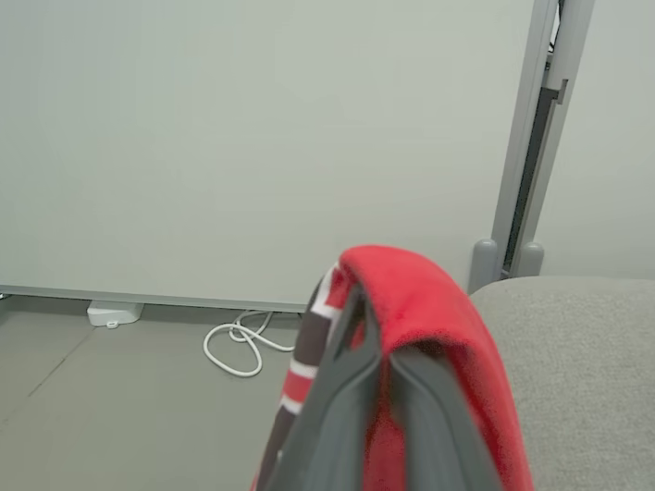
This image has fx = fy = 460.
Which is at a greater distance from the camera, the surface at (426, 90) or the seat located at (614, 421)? The surface at (426, 90).
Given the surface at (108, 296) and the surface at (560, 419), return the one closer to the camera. The surface at (560, 419).
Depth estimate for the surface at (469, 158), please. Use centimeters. Around 66.9 centimetres.
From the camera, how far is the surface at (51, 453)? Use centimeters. Around 68.7 centimetres.
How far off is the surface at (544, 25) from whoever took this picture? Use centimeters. Around 56.6 centimetres.
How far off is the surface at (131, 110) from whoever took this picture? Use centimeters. Around 72.3 centimetres.
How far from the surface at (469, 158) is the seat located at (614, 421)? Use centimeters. Around 47.3 centimetres.
